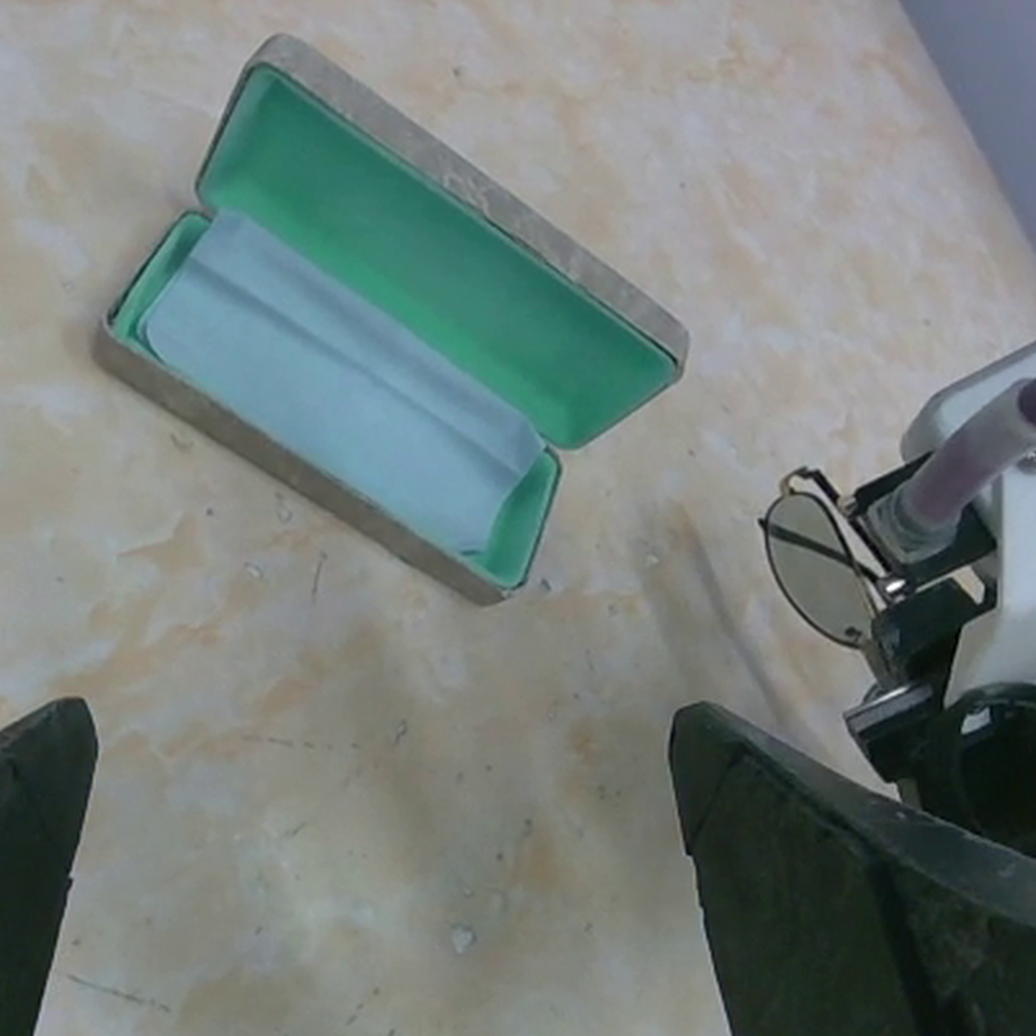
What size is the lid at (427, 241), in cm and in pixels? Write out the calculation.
Actual span ≈ 15.9 cm
Endpoints: (229, 106), (652, 396)
Span in pixels = sqrt((652 - 229)^2 + (396 - 106)^2) = 513 px
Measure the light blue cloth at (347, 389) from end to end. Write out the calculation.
Actual span ≈ 13.6 cm
Endpoints: (179, 271), (503, 499)
Span in pixels = sqrt((503 - 179)^2 + (499 - 271)^2) = 396 px
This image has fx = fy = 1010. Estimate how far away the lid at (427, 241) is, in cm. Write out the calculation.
Distance from the camera = focal length * actual span / span in pixels = 1010 * 15.9 / 513 = 31.3 cm
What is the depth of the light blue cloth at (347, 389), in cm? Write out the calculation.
Distance from the camera = focal length * actual span / span in pixels = 1010 * 13.6 / 396 = 34.7 cm
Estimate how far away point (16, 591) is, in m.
0.28
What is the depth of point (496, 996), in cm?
30.4
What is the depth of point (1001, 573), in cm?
18.5
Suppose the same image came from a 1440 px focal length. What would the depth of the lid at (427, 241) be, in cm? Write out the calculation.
Distance from the camera = focal length * actual span / span in pixels = 1440 * 15.9 / 513 = 44.6 cm
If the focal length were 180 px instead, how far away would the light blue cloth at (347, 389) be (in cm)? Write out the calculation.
Distance from the camera = focal length * actual span / span in pixels = 180 * 13.6 / 396 = 6.2 cm
